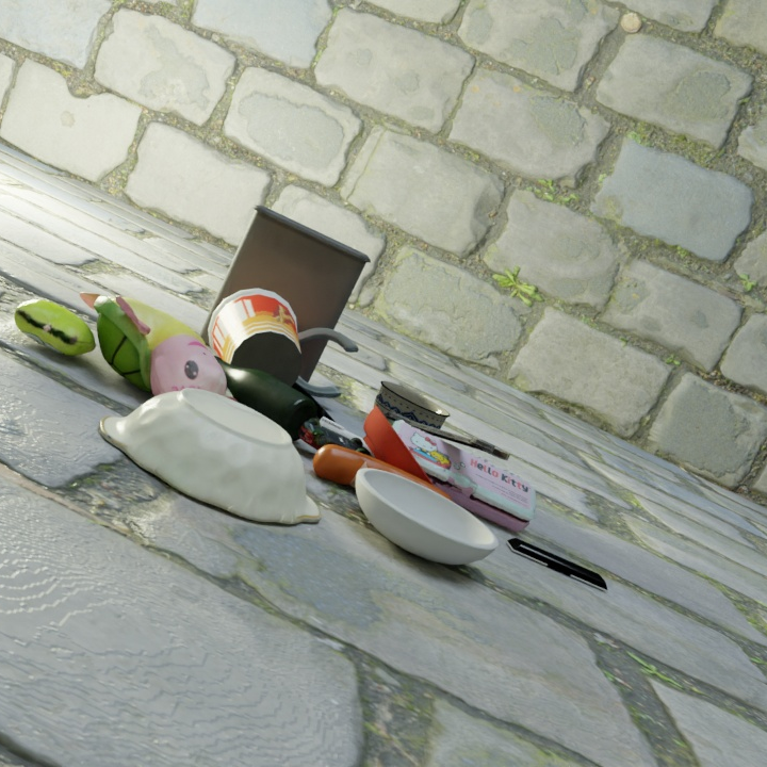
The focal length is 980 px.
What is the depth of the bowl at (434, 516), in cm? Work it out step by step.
Edges: (353, 482), (491, 553)
Physical size: about 15.1 cm
Size in the image = sqrt((491 - 353)^2 + (553 - 482)^2) = 155 px
Depth = focal length * physical size / size in the image = 980 * 15.1 / 155 = 95.5 cm
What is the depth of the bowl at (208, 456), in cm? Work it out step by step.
Edges: (101, 421), (320, 520)
Physical size: about 21.6 cm
Size in the image = sqrt((320 - 101)^2 + (520 - 421)^2) = 240 px
Depth = focal length * physical size / size in the image = 980 * 21.6 / 240 = 88.2 cm
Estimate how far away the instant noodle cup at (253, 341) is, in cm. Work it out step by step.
Edges: (205, 333), (298, 333)
Physical size: about 12.4 cm
Size in the image = 298 - 205 = 93 px
Depth = focal length * physical size / size in the image = 980 * 12.4 / 93 = 130.7 cm
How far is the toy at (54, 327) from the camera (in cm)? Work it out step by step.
Edges: (17, 306), (94, 348)
Physical size: about 9.5 cm
Size in the image = sqrt((94 - 17)^2 + (348 - 306)^2) = 88 px
Depth = focal length * physical size / size in the image = 980 * 9.5 / 88 = 105.8 cm
